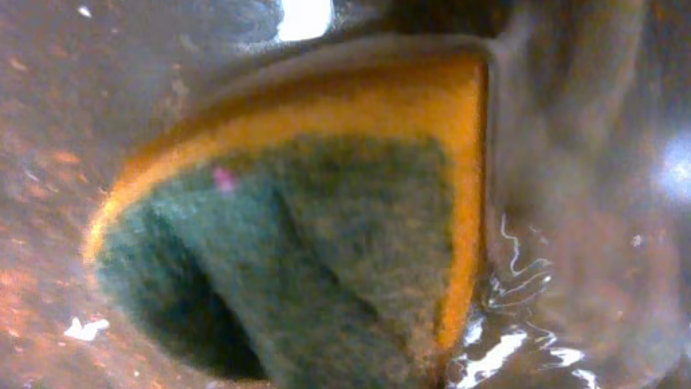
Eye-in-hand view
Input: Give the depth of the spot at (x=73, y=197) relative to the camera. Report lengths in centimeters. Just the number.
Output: 7.9
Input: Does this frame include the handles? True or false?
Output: false
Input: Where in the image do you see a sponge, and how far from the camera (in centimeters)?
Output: (x=325, y=209), 6.1 cm
